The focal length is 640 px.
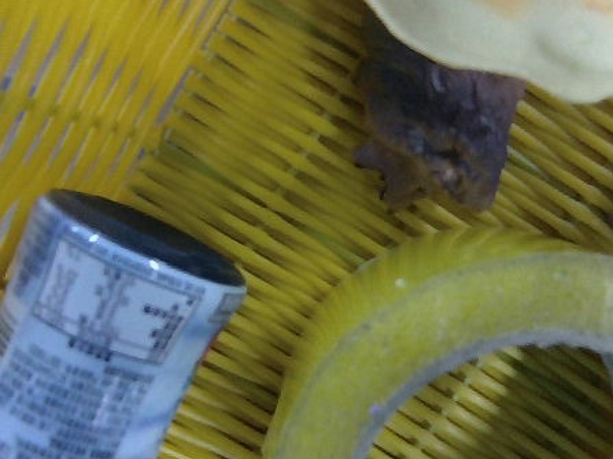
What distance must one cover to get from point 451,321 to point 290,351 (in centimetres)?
6.8

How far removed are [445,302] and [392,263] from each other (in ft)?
0.101

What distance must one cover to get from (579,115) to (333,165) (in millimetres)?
65

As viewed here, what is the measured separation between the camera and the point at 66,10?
0.134 metres

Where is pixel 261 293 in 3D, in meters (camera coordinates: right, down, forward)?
(-0.013, 0.018, 0.176)

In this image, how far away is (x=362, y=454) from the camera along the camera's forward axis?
12.8 centimetres

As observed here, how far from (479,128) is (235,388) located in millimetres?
97

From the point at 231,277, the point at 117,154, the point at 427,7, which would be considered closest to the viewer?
the point at 427,7

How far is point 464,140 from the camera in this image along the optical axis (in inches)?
5.57

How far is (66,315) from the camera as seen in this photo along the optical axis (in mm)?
125

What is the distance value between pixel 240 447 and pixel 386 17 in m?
0.124

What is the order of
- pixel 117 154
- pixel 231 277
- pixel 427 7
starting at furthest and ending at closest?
1. pixel 117 154
2. pixel 231 277
3. pixel 427 7

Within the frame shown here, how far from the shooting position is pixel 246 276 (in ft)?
0.572

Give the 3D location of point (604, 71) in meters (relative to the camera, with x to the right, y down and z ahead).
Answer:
(0.053, -0.028, 0.114)

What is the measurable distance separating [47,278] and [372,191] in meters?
0.085

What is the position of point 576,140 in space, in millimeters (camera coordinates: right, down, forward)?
(71, -23, 169)

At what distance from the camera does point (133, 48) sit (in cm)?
15.3

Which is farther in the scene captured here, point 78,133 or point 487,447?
point 487,447

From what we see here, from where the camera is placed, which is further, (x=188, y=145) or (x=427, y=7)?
(x=188, y=145)

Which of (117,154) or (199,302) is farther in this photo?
(117,154)

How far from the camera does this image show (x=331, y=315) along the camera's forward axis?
15.1 cm

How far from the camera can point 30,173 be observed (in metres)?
0.145

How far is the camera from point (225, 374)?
0.586ft
